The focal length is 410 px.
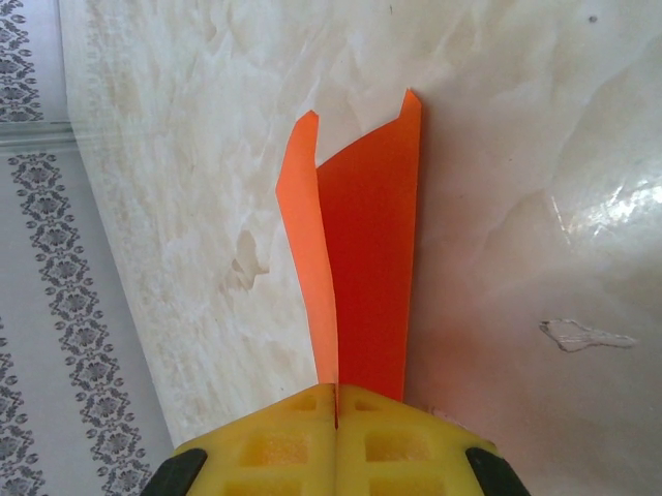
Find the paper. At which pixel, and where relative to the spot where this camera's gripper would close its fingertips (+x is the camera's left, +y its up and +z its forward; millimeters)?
[364, 258], offset (-9, 34, 20)

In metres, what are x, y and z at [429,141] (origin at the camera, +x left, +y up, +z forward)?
(-0.025, 0.028, 0.102)

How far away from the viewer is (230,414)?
311 mm

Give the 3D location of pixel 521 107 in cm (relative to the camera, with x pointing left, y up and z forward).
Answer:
(-3.8, 2.9, 8.2)

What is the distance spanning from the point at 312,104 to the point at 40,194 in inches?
29.11

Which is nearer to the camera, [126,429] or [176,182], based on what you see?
[176,182]

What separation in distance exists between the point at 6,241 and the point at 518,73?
79.6 centimetres

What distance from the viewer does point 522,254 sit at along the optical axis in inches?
3.50

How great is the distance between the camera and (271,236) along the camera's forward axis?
0.183 m

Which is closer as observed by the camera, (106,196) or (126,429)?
(106,196)

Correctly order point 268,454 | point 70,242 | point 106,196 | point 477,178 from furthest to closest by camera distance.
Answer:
point 70,242, point 106,196, point 477,178, point 268,454

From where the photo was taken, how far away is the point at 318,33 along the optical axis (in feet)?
0.413

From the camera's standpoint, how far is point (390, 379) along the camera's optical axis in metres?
0.122

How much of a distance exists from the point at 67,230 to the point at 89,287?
0.107 meters

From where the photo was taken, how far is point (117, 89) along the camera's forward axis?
355 millimetres

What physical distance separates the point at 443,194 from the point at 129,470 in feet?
2.374

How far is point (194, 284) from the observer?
1.001 ft

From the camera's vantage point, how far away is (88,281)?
2.240ft
